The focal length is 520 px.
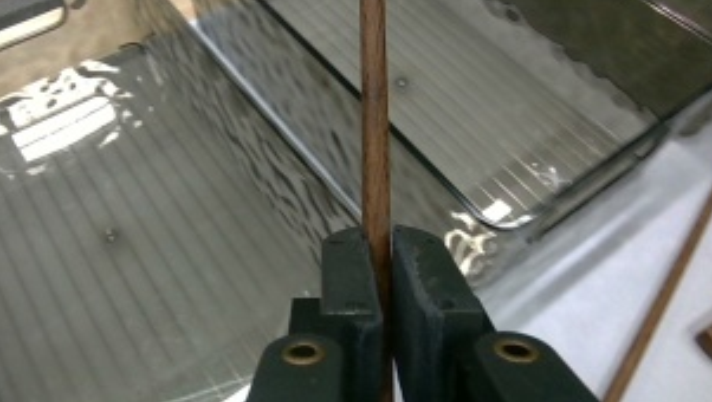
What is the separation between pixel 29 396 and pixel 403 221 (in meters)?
0.18

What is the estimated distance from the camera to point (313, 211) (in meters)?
0.21

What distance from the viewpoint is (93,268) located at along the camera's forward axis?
24.5 cm

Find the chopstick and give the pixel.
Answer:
[374,128]

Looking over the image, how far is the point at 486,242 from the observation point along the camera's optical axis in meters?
0.19

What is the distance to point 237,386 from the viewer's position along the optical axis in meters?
0.22

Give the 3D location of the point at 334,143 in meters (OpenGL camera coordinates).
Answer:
(-0.011, 0.028, -0.254)

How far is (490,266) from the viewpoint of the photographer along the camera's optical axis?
21.7cm

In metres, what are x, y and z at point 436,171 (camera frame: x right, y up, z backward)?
(0.029, 0.011, -0.193)

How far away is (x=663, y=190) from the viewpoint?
0.947 ft

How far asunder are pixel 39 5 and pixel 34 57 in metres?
0.03

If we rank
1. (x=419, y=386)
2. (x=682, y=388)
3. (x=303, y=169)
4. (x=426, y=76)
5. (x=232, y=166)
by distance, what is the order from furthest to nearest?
1. (x=426, y=76)
2. (x=232, y=166)
3. (x=682, y=388)
4. (x=303, y=169)
5. (x=419, y=386)

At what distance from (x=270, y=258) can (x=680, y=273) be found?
20.4 centimetres

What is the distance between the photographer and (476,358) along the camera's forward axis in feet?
0.23

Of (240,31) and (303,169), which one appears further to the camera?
(240,31)

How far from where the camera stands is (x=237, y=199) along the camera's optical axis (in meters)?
0.27

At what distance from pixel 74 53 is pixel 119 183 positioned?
101mm

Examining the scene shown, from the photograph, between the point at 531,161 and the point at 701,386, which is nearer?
the point at 701,386
